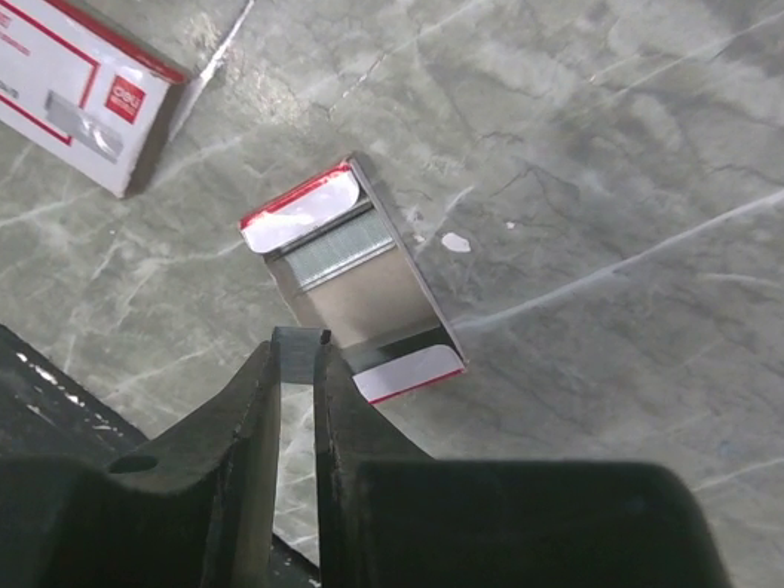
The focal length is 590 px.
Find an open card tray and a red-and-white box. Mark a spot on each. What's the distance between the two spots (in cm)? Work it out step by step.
Open card tray: at (391, 300), depth ≈ 17.6 cm
Red-and-white box: at (55, 70), depth ≈ 16.2 cm
Offset in the image plane ≈ 11.5 cm
Depth offset = 17.6 - 16.2 = 1.4 cm
Distance = √(offset in the image plane² + depth offset²) = √(11.5² + 1.4²) = 11.6 cm
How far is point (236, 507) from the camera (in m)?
0.07
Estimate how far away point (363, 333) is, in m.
0.18
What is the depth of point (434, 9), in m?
0.14
